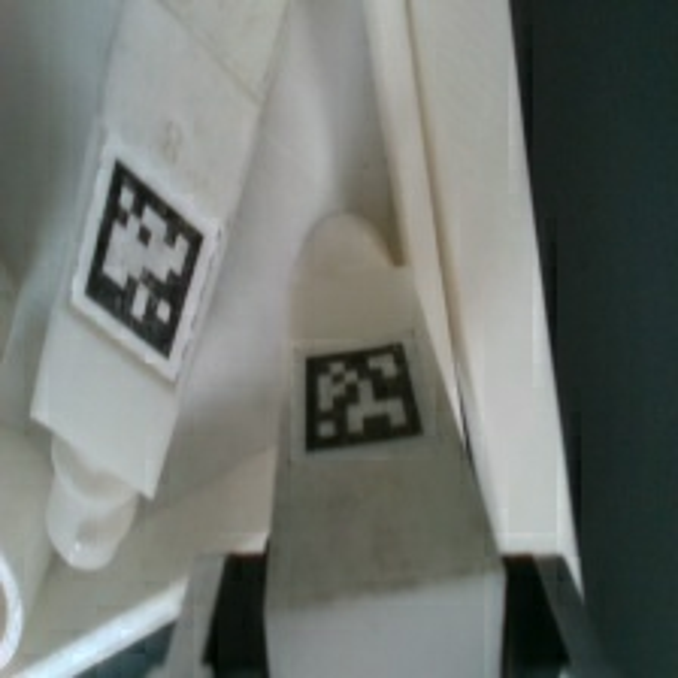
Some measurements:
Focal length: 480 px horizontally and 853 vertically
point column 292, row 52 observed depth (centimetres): 13
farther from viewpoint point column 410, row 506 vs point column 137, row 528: point column 137, row 528
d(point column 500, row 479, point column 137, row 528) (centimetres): 12
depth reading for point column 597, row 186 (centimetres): 15
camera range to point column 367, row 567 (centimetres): 6
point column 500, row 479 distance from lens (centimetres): 13
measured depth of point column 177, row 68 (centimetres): 10
